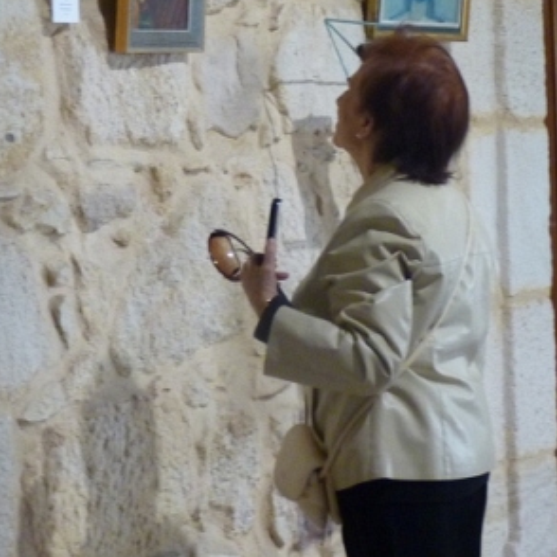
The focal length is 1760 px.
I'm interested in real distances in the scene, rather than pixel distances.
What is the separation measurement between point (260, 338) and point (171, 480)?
0.57 meters

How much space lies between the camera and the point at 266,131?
3312mm

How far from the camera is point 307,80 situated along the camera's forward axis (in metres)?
3.41

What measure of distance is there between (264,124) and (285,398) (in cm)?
52

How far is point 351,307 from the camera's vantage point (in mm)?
2527

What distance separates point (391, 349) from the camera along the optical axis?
2513 millimetres

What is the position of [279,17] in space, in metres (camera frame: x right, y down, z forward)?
(0.00, -0.50, 3.34)

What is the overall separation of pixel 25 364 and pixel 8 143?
0.35 meters

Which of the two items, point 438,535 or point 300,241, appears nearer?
point 438,535

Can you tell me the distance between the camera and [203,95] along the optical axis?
3.16 meters

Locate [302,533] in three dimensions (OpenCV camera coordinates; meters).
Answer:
(0.05, 0.49, 3.41)

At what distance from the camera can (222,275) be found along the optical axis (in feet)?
9.83

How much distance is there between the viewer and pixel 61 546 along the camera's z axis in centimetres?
286

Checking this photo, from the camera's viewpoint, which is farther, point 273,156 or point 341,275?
point 273,156

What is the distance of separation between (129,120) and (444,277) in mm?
699

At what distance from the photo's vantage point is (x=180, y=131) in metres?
3.11

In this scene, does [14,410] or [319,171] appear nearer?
[14,410]

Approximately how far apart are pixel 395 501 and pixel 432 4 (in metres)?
1.46

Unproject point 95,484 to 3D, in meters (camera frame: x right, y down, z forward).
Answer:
(-0.30, 0.34, 2.93)

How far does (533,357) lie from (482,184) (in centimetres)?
43

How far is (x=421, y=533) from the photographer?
2.59 m
